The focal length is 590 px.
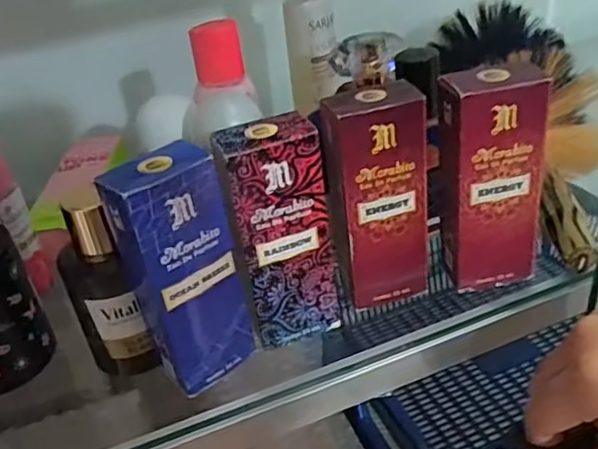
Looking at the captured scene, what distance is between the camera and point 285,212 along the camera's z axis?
0.256 meters

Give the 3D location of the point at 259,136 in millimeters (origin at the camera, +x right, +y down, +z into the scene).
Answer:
(-16, -36, 245)

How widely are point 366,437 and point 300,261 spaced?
0.217m

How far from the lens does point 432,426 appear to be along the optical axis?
429 millimetres

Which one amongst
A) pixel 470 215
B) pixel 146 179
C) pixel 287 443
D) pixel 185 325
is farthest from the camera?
pixel 287 443

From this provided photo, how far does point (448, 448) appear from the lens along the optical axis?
41.1 centimetres

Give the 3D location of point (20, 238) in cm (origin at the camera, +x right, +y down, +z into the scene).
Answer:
(-15.8, 0.8, 33.1)

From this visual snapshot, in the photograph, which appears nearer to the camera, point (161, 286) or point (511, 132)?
point (161, 286)

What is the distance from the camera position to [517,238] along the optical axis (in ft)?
0.980

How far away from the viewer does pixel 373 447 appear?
1.395 ft

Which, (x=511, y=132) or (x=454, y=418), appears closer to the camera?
(x=511, y=132)

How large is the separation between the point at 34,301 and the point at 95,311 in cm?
4.6

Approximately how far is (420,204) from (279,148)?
82mm

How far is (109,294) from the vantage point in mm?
272

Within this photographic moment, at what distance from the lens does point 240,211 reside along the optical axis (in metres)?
0.248

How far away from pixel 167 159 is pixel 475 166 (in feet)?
0.456

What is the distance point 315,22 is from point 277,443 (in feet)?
0.966

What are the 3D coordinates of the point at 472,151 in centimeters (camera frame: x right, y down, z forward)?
(7.8, -3.3, 27.0)

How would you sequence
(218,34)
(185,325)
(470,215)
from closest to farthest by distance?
(185,325), (470,215), (218,34)

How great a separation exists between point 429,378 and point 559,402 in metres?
0.217

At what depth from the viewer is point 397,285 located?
12.08 inches

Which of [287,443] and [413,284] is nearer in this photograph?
[413,284]

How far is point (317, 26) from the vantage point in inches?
15.43
